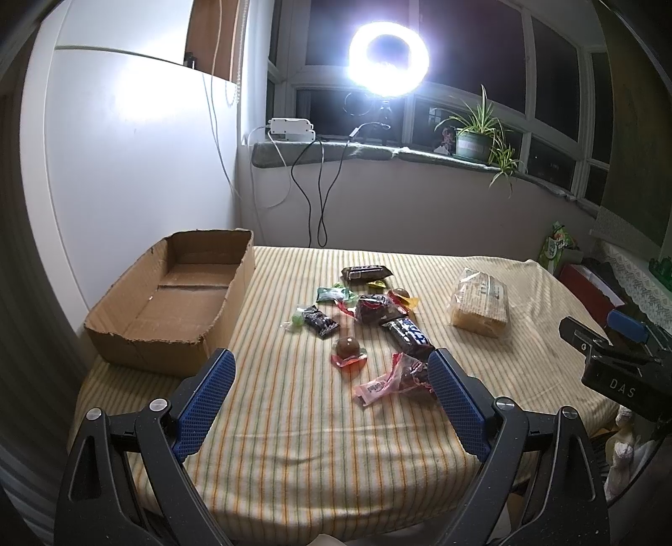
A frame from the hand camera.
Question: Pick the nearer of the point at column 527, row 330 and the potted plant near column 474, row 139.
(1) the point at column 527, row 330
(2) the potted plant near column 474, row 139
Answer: 1

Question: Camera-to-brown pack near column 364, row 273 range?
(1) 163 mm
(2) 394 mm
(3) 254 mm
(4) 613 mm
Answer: 2

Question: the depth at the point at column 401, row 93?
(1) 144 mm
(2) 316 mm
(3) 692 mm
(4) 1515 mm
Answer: 3

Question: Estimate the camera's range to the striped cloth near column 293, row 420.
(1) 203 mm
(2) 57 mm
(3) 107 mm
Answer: 1

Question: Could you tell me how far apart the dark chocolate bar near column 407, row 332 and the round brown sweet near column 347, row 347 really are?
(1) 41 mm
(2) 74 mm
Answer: 2

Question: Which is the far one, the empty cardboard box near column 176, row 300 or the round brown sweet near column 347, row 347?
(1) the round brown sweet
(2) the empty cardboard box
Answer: 2

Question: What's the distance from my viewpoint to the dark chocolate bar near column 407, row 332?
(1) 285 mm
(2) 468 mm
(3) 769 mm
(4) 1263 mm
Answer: 1

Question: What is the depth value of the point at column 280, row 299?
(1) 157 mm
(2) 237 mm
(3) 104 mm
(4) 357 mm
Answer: 4

